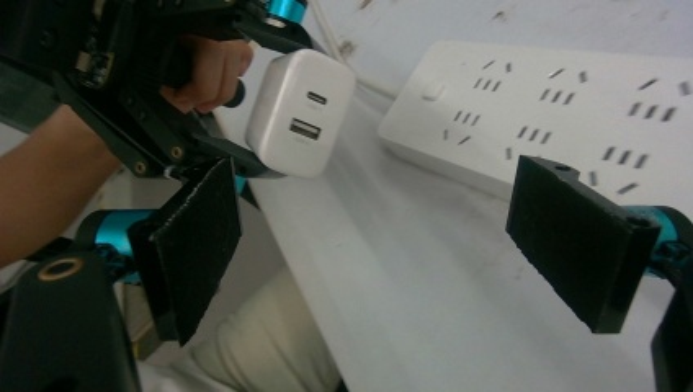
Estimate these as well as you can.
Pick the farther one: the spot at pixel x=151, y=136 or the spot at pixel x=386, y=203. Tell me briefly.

The farther one is the spot at pixel x=386, y=203.

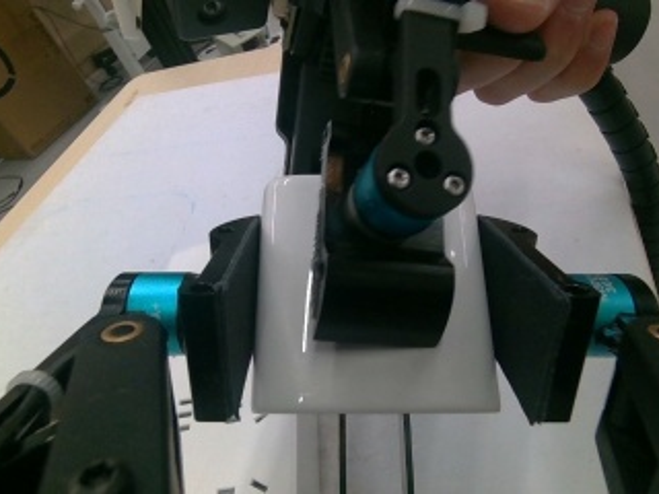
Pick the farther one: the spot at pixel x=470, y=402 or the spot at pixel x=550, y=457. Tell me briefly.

The farther one is the spot at pixel x=550, y=457.

